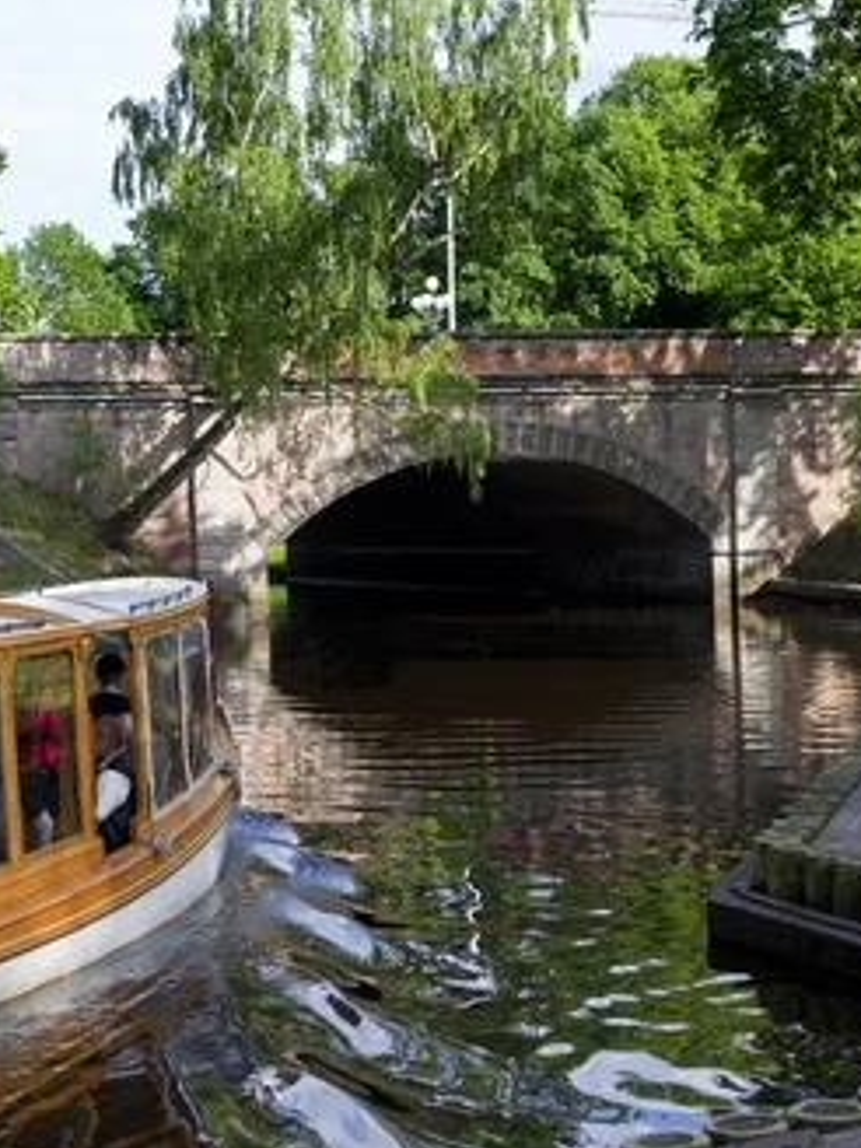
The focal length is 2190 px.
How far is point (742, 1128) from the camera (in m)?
8.65
